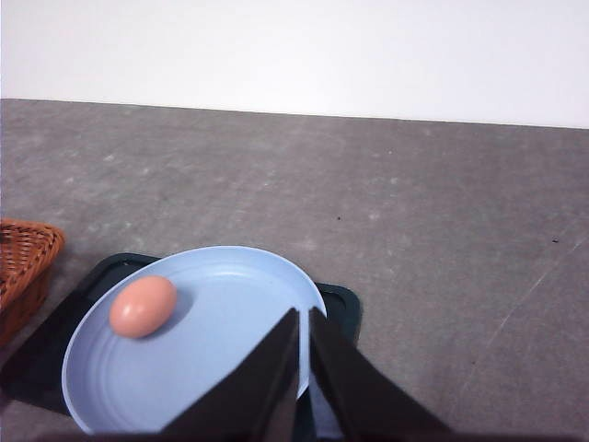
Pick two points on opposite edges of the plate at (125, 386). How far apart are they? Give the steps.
Physical span ≈ 19.5 cm
Edge pixels: (68, 406), (279, 257)
Apparent span = √((279 − 68)² + (406 − 257)²) = 258 px
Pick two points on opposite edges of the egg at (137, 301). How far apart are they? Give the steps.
Physical span ≈ 4.3 cm
Edge pixels: (124, 288), (161, 325)
Apparent span = √((161 − 124)² + (325 − 288)²) = 52 px
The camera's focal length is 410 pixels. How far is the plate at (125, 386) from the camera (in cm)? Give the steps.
Distance from the camera = focal length × physical span / apparent span = 410 × 19.5 / 258 = 31.0 cm
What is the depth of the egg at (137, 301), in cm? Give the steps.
Distance from the camera = focal length × physical span / apparent span = 410 × 4.3 / 52 = 33.9 cm
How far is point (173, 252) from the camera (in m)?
0.450
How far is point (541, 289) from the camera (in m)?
0.383
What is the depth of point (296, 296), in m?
0.367
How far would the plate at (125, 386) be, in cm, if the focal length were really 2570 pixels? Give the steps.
Distance from the camera = focal length × physical span / apparent span = 2570 × 19.5 / 258 = 194.2 cm
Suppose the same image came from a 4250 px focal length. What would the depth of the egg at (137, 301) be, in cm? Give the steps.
Distance from the camera = focal length × physical span / apparent span = 4250 × 4.3 / 52 = 351.4 cm
